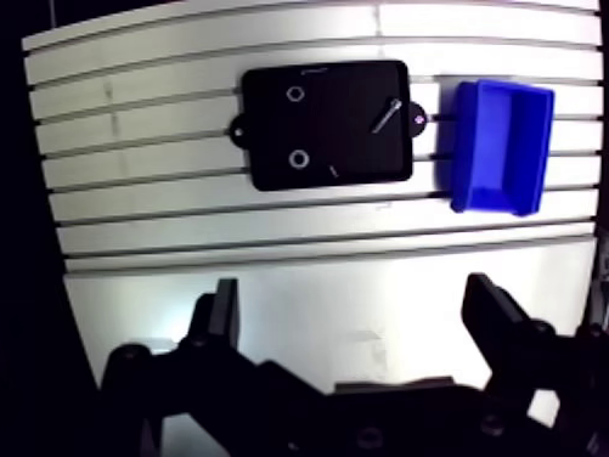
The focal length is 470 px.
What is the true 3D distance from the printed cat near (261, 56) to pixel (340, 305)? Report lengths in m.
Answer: I don't see a printed cat.
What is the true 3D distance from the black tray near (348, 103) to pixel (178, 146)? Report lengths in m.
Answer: 0.219 metres
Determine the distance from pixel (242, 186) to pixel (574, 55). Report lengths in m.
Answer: 0.489 metres
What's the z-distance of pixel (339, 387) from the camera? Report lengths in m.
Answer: 0.681 metres
